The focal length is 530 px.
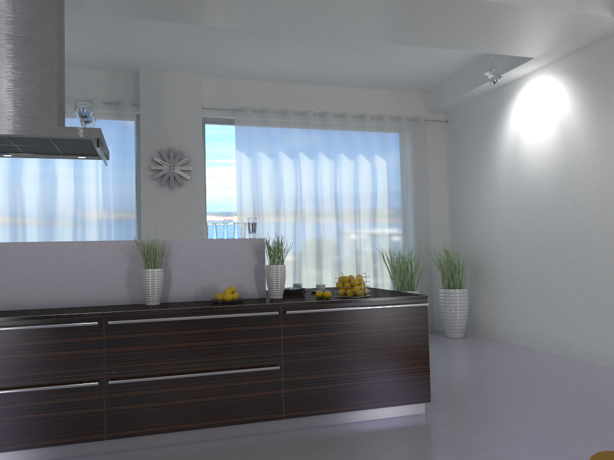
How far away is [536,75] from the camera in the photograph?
19.9ft

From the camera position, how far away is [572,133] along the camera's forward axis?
5.58 metres

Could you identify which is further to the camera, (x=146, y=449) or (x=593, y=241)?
(x=593, y=241)

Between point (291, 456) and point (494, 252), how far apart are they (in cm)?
462

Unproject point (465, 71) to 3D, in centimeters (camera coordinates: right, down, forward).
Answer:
(206, -206, 690)

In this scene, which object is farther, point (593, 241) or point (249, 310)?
point (593, 241)

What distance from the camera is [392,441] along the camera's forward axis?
330cm

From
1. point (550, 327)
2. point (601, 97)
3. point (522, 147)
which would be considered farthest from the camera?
point (522, 147)

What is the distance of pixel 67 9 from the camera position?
14.1 ft

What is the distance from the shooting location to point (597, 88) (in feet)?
17.3

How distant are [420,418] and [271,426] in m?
1.05

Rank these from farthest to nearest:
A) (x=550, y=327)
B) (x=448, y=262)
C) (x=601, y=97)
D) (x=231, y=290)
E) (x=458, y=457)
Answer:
(x=448, y=262)
(x=550, y=327)
(x=601, y=97)
(x=231, y=290)
(x=458, y=457)

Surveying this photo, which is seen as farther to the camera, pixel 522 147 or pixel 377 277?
pixel 377 277

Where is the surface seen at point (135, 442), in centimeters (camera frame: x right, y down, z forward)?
(-106, 131, 328)

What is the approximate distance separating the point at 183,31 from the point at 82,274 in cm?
302

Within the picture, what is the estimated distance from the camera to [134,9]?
4.33 m

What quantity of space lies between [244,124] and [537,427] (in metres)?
5.00

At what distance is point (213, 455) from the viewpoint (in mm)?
3138

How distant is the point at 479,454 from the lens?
305 centimetres

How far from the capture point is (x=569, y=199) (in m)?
5.63

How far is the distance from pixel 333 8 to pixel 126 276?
2.71m

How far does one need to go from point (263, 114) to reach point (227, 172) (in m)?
0.91

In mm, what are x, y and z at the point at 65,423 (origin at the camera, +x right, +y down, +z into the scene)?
(-1414, 1136, 3115)
